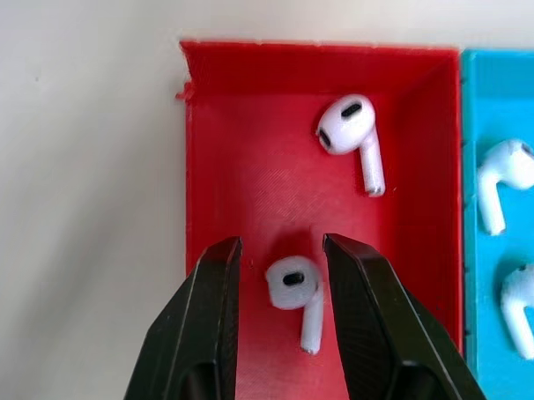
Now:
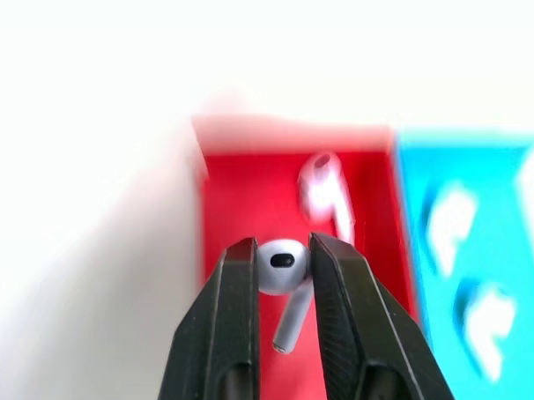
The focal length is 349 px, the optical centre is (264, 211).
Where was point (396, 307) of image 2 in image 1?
on the gripper
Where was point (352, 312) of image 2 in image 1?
on the gripper
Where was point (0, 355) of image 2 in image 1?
out of view
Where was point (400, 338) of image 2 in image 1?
on the gripper
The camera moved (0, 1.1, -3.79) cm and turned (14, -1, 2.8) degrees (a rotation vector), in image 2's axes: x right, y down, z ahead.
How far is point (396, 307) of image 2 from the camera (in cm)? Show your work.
In image 1: it moves with the camera, so can't triangulate
Depth ~ 6.6 cm
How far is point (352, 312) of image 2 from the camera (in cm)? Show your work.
In image 1: it moves with the camera, so can't triangulate
Depth ~ 6.4 cm
